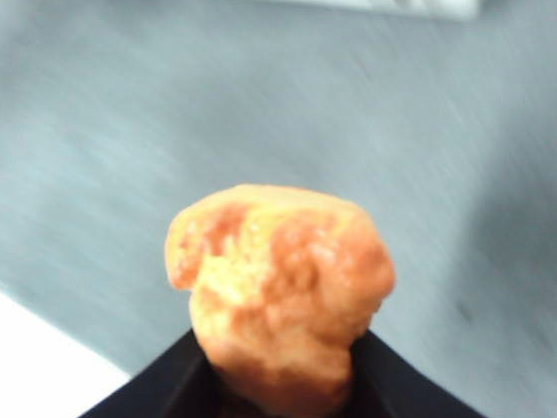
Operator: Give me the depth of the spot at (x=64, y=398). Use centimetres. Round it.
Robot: 35 centimetres from the camera.
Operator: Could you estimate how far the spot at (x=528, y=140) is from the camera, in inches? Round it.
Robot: 10 inches from the camera.
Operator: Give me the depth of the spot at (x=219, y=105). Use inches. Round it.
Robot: Close to 14 inches.
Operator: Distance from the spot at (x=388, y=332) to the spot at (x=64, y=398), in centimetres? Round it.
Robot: approx 26 centimetres
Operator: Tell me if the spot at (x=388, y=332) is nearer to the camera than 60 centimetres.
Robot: Yes
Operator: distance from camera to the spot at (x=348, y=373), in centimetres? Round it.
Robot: 9 centimetres from the camera.
